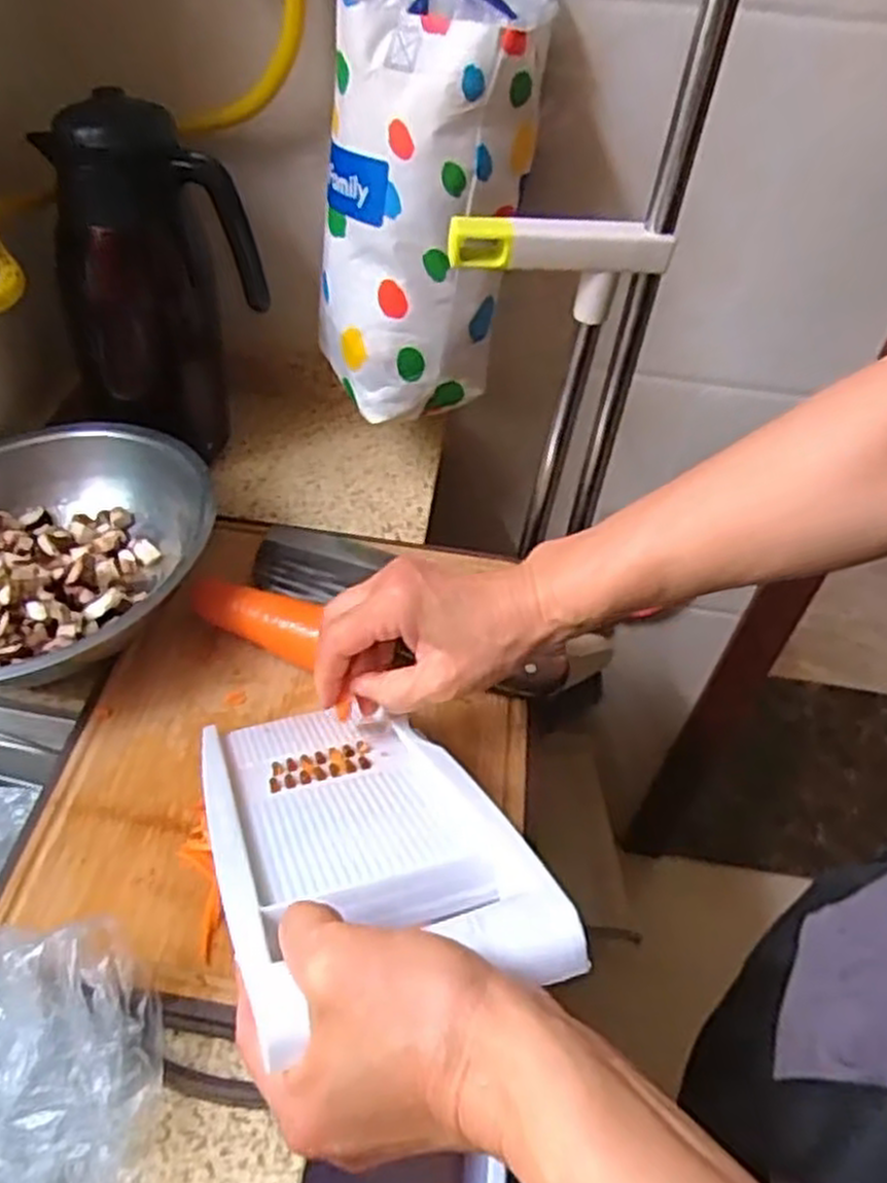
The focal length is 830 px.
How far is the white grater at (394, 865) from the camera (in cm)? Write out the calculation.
Endpoints: (204, 727), (297, 1060)
Real size ≈ 17.1 cm
Size in the image = √((297 − 204)² + (1060 − 727)²) = 346 px
Distance from the camera = focal length × real size / size in the image = 830 × 17.1 / 346 = 41.0 cm
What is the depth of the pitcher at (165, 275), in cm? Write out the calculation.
Endpoints: (120, 88), (206, 461)
Real size ≈ 32.0 cm
Size in the image = √((206 − 120)² + (461 − 88)²) = 383 px
Distance from the camera = focal length × real size / size in the image = 830 × 32.0 / 383 = 69.3 cm
